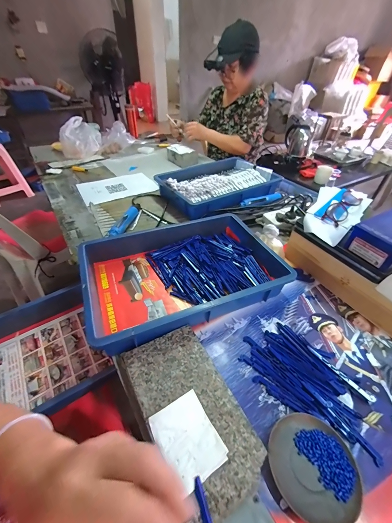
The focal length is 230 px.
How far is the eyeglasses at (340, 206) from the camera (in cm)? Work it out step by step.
Edge pixels: (351, 190), (322, 220)
True size ≈ 9.6 cm
Size in pixels = √((351 - 322)² + (220 - 190)²) = 42 px
Depth = focal length · true size / size in pixels = 230 · 9.6 / 42 = 52.6 cm
